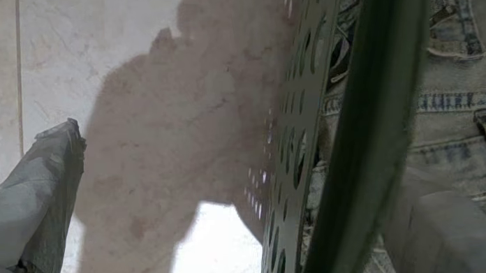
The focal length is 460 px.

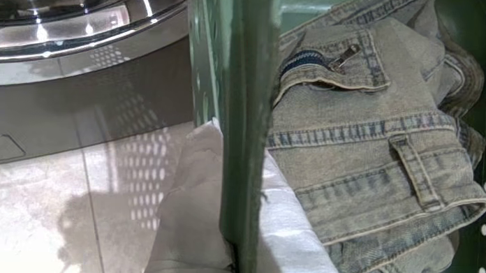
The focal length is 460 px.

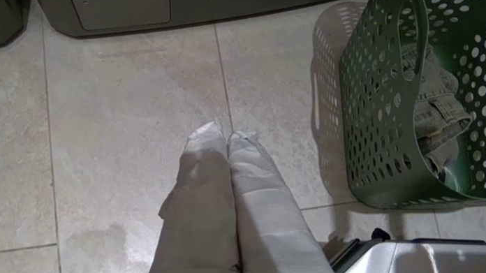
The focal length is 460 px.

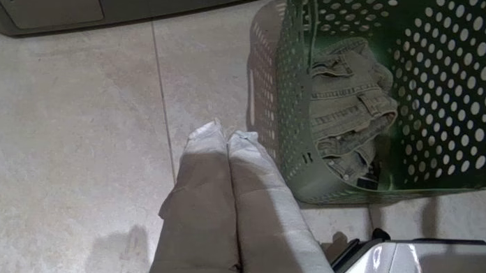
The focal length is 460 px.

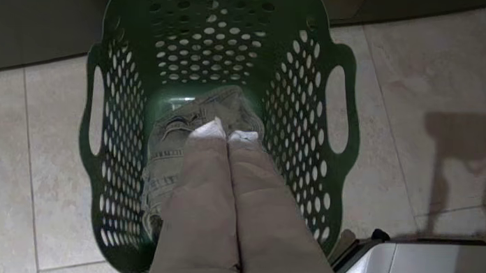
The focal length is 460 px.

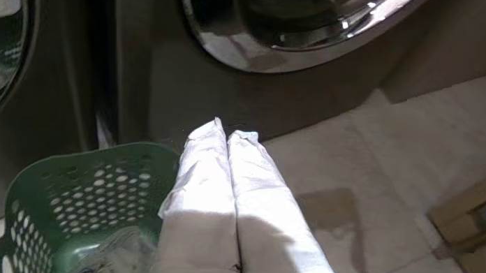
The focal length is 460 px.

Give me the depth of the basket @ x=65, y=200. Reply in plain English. Its depth is about 761 mm.
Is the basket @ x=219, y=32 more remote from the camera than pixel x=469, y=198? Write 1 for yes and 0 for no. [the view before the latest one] 0
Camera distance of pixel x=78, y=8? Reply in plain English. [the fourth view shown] I'd estimate 803 mm.
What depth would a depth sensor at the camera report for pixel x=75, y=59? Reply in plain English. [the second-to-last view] 869 mm or so.
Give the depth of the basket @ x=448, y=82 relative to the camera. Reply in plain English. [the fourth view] Looks like 754 mm.
